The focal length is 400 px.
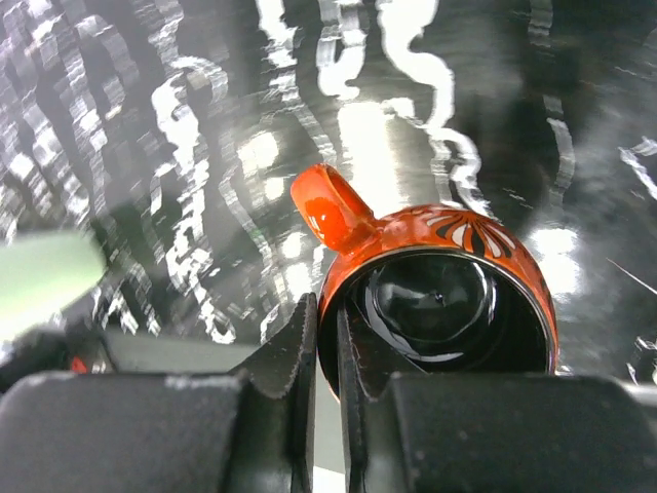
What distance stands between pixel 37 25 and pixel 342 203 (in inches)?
13.32

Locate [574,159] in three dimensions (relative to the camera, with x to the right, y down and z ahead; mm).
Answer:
(111, -42, 183)

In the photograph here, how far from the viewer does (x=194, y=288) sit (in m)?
0.339

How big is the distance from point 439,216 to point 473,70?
3.95 inches

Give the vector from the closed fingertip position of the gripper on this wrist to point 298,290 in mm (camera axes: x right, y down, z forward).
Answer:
(-23, 9, 139)

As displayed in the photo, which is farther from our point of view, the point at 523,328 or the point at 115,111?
the point at 115,111

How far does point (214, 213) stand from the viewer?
29.7cm

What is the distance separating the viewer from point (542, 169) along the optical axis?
0.191 meters

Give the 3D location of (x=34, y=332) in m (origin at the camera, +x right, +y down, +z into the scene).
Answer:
(-0.355, 0.097, 0.474)

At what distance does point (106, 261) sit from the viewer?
0.382 m

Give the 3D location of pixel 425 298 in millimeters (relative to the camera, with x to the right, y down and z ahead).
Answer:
(36, 19, 158)

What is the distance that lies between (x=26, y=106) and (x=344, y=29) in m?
0.312

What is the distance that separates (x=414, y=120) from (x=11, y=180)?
42.0 cm

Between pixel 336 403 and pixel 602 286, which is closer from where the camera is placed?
pixel 602 286

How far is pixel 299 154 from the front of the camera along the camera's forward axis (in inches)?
9.71

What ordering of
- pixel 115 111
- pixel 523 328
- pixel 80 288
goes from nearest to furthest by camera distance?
pixel 523 328 → pixel 115 111 → pixel 80 288

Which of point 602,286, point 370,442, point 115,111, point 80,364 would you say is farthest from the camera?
point 80,364

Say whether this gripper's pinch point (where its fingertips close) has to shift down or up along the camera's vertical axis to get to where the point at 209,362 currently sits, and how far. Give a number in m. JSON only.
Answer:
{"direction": "down", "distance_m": 0.082}

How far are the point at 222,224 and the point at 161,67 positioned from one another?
11.3 cm

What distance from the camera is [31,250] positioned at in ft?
1.069

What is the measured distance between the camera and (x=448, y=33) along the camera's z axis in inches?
7.37

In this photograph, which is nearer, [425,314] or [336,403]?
[425,314]

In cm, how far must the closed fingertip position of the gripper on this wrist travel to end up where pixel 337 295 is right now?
2.8

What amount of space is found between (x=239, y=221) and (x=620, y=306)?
0.767ft

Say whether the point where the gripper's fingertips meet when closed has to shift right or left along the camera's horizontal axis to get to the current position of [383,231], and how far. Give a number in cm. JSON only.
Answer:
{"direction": "right", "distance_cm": 1.8}

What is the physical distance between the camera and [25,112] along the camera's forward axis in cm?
35.5

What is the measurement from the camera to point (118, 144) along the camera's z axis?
31.6 centimetres
